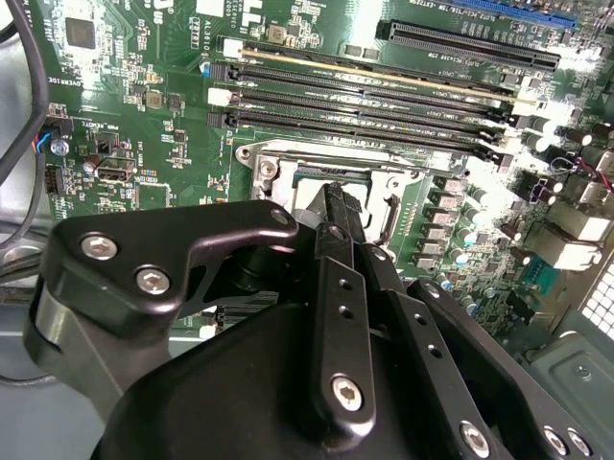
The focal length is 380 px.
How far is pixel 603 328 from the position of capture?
0.216 meters

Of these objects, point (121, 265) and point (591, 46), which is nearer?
point (121, 265)

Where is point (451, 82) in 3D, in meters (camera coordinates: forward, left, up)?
(0.191, -0.074, 0.073)

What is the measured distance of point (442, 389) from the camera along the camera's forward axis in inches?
2.94

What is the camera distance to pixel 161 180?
0.639ft

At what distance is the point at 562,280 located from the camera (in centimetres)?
24.3

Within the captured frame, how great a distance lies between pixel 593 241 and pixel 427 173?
10.6 centimetres

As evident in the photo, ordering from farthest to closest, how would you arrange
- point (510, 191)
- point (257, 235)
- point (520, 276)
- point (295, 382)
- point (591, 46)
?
point (520, 276), point (510, 191), point (591, 46), point (257, 235), point (295, 382)

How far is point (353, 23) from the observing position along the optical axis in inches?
6.79

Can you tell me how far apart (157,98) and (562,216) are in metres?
0.235

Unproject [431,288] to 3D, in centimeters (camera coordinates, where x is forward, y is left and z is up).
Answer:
(12.5, -4.1, -2.0)

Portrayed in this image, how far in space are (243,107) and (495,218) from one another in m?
0.165

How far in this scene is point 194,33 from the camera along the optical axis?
0.166 meters

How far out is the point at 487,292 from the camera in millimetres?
261

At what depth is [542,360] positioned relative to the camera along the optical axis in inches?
8.95

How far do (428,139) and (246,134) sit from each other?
96 mm

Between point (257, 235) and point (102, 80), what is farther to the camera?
point (102, 80)

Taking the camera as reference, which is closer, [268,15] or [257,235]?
[257,235]

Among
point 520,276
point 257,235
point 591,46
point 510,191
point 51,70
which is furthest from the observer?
point 520,276

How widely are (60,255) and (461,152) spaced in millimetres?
196

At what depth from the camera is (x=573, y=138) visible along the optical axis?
210 millimetres

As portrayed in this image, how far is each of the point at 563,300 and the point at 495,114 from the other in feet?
0.436

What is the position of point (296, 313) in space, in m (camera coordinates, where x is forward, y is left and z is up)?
(0.092, 0.002, -0.021)
